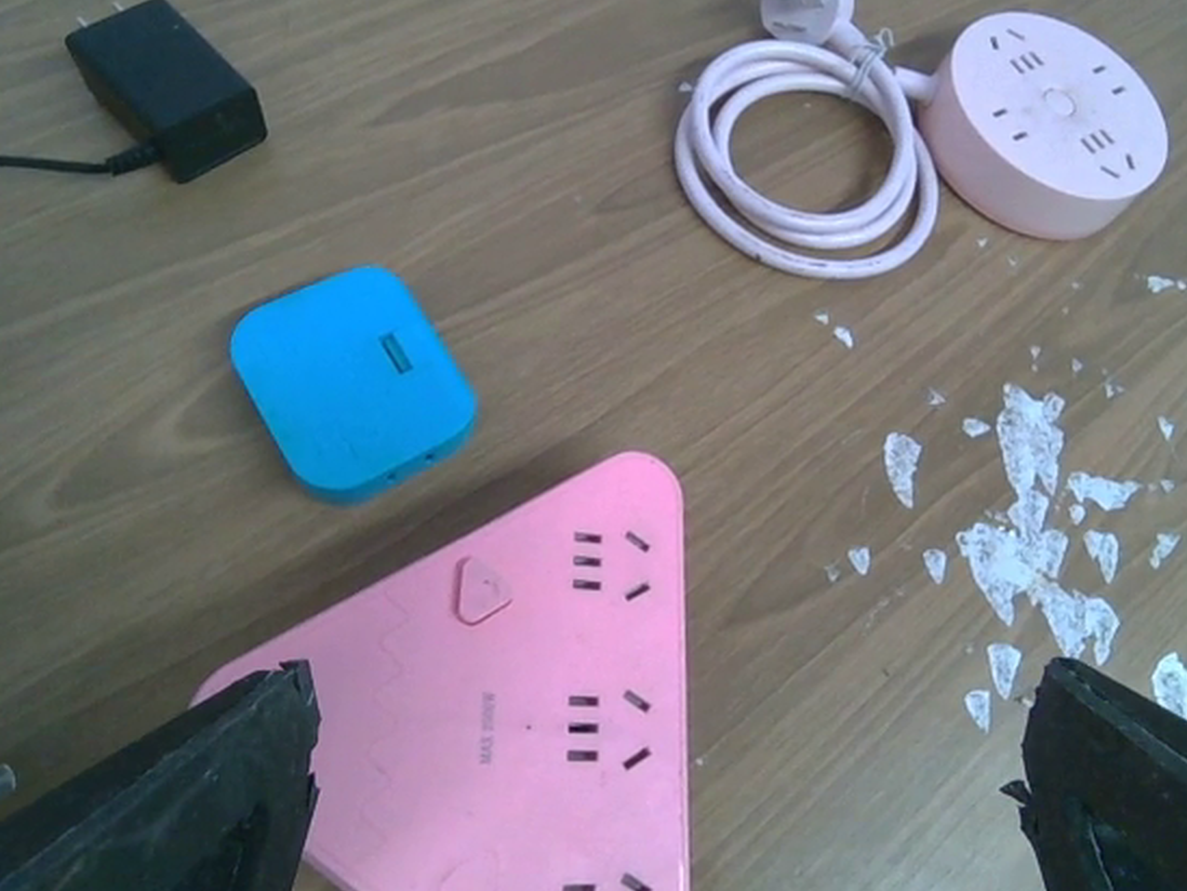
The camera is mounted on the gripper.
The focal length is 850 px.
Query: Counting items across the picture from one side, which side, left or right, should you count from for the socket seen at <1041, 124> to be counted after the black adapter?
Result: left
Query: Suppose the picture is reflected across a vertical line. Would the black adapter then sit to the left or right of the socket?
Result: right
Query: If the small teal block seen at <353, 383> were nudged toward the picture's centre line, which way would it travel, right or left?
Result: right
Query: With scissors working up from the picture's bottom, which of the socket or the small teal block seen at <353, 383> do they reach first?
Result: the small teal block
